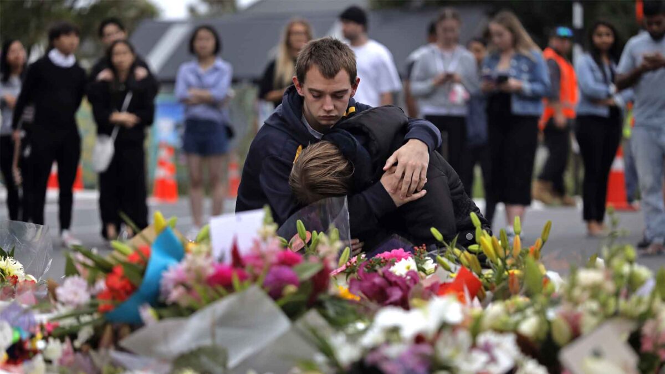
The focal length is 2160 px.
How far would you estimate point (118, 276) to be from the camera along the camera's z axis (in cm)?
416

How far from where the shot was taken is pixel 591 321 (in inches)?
142

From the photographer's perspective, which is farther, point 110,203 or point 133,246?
point 110,203

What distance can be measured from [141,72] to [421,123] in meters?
12.0

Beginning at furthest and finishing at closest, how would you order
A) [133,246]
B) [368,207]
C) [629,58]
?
[629,58] → [368,207] → [133,246]

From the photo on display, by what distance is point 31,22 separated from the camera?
5662 centimetres

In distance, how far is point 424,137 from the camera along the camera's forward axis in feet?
24.1

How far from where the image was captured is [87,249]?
4449mm

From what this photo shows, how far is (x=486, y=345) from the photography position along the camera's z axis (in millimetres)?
3594

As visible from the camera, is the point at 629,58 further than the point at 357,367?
Yes

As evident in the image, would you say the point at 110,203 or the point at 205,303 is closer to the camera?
the point at 205,303

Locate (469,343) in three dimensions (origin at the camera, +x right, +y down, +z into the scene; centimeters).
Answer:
(23, 26, 356)

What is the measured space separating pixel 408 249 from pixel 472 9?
183 ft

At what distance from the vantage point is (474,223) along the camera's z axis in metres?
5.23

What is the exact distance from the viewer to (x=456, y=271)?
524 cm

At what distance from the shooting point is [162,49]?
61.7m

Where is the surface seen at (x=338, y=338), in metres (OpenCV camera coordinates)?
(0.01, 0.26, 3.65)

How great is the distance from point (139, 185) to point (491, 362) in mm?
15834

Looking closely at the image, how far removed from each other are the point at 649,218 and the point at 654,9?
5.13 ft

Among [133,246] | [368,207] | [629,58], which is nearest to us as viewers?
[133,246]

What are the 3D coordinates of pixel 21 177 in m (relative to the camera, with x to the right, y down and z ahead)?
(-2.74, -0.09, 19.03)

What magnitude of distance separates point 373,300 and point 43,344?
793 millimetres

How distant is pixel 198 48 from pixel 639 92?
5439 mm
